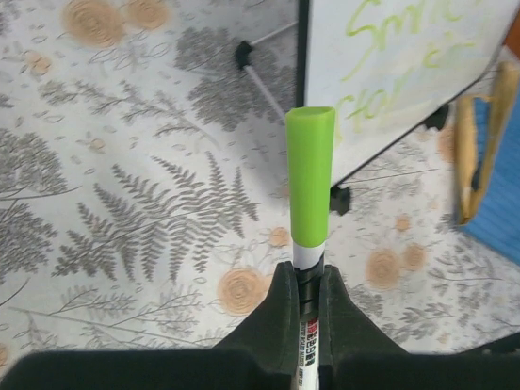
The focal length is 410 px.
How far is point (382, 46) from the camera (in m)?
0.262
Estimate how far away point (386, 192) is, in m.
0.418
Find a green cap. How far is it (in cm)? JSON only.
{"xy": [307, 120], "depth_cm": 9.6}
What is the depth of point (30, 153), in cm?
28.0
